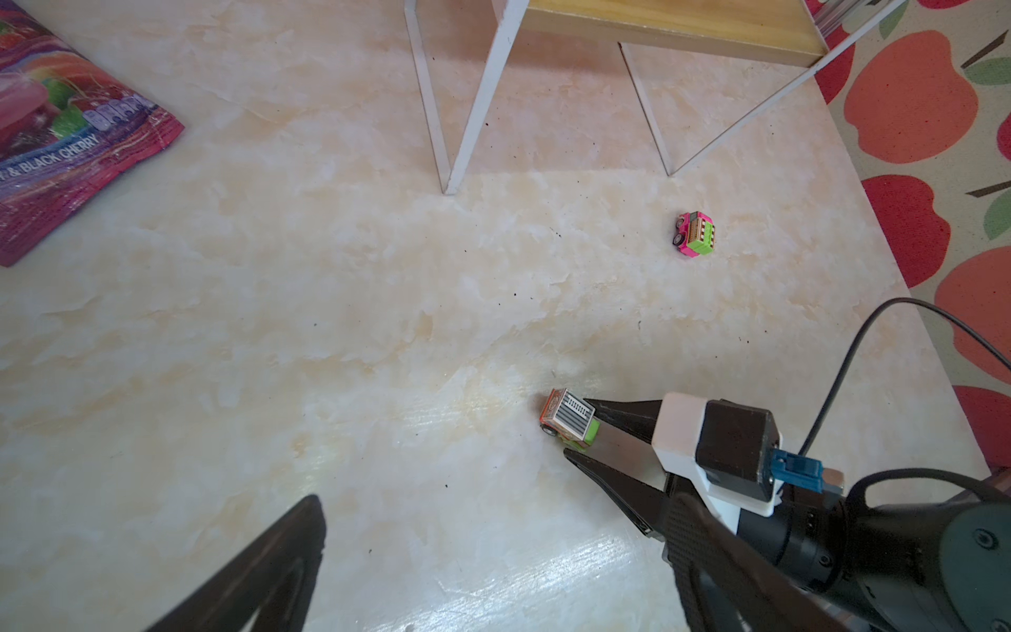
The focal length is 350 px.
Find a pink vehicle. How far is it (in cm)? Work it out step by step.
Pixel: (696, 231)
Endpoints: (693, 257), (694, 212)
Apparent size = √((694 − 693)² + (257 − 212)²) = 45 px
True size ≈ 4.6 cm
Distance from the camera = focal length × true size ÷ apparent size = 350 × 4.6 ÷ 45 = 35.8 cm
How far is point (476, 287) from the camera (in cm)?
31.1
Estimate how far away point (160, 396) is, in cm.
22.2
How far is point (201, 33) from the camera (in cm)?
29.3
